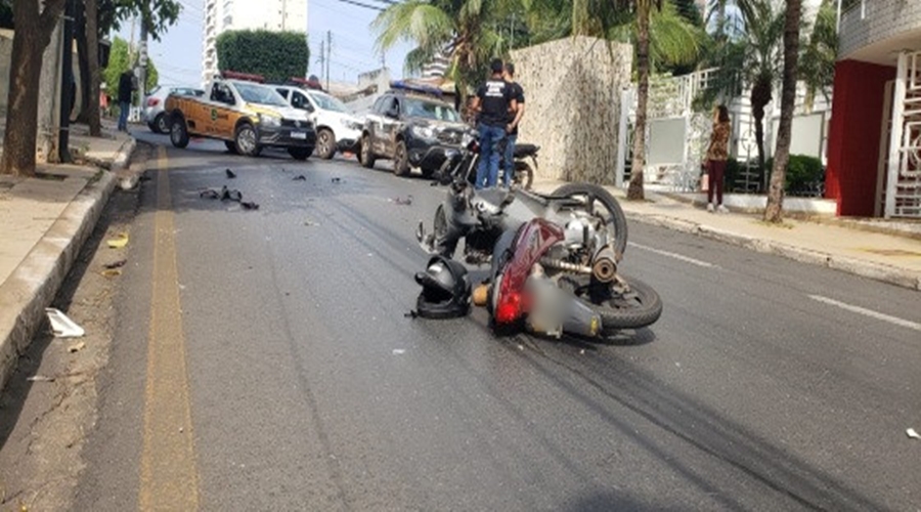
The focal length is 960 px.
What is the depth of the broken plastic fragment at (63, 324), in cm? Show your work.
Edges: (46, 308), (82, 336)
Real span ~ 28.2 cm
Span in the image = sqrt((82 - 46)**2 + (336 - 308)**2) = 46 px
Distance = focal length * real span / span in the image = 960 * 28.2 / 46 = 588.5 cm
